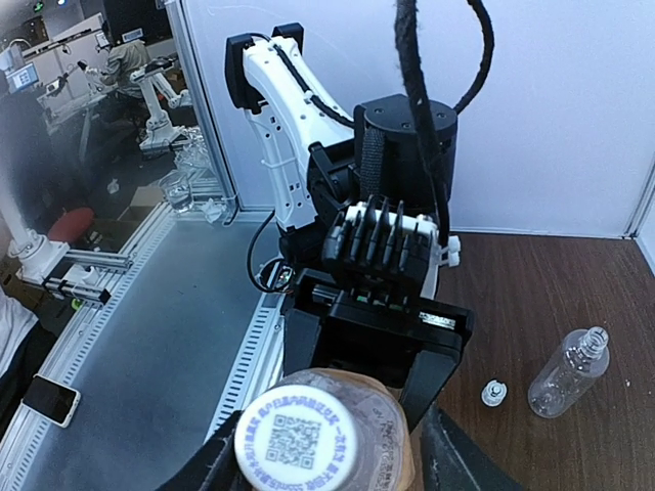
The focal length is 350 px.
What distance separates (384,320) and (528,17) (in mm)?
589

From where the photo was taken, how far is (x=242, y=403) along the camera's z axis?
0.477m

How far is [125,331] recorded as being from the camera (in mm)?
601

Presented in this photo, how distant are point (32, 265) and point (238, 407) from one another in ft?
2.453

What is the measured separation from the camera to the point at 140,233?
33.27 inches

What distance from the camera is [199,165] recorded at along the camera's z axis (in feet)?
3.273

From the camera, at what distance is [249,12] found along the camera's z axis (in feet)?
1.725

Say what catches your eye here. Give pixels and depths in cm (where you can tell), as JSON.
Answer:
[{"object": "clear bottle", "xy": [570, 371]}, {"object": "loose white cap", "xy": [493, 391], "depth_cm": 42.0}]

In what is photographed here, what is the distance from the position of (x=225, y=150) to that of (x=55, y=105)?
3.271 m

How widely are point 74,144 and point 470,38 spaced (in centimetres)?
361.0

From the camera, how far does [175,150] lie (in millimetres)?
1217

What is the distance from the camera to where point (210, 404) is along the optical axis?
478 mm

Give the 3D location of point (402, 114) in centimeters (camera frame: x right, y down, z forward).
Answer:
(4.1, -7.6, 19.1)

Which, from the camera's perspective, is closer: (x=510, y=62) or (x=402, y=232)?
(x=402, y=232)

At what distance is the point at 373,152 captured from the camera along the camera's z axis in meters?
0.195

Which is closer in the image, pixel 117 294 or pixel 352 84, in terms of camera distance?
pixel 352 84

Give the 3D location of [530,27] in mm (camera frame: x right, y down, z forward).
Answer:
(340, -372, 448)

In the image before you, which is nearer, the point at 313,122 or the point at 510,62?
the point at 313,122
